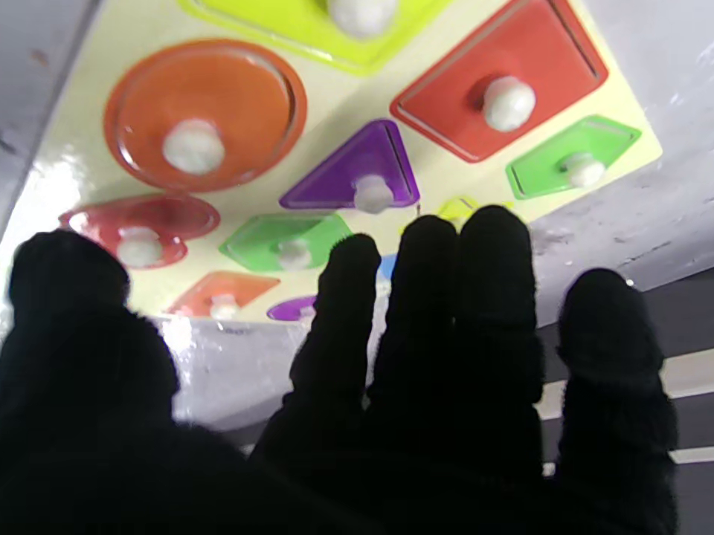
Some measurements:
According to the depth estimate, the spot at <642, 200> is 213 millimetres from the camera.
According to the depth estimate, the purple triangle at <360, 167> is 133 millimetres from the camera.
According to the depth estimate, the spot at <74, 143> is 103 millimetres from the camera.
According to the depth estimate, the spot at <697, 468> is 396 millimetres from the camera.
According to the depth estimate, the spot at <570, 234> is 240 millimetres from the camera.
